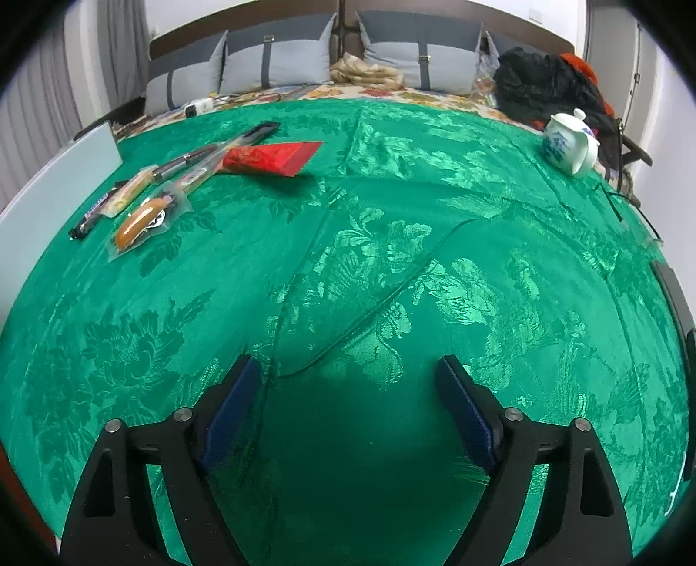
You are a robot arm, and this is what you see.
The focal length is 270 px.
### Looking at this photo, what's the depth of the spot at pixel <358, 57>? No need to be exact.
88 centimeters

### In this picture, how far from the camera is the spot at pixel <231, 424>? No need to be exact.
8 centimeters

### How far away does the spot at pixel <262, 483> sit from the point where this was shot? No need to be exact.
9 centimeters

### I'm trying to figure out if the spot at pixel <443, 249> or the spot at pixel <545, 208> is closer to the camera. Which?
the spot at pixel <443, 249>

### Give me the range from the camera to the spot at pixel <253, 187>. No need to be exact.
22 centimeters

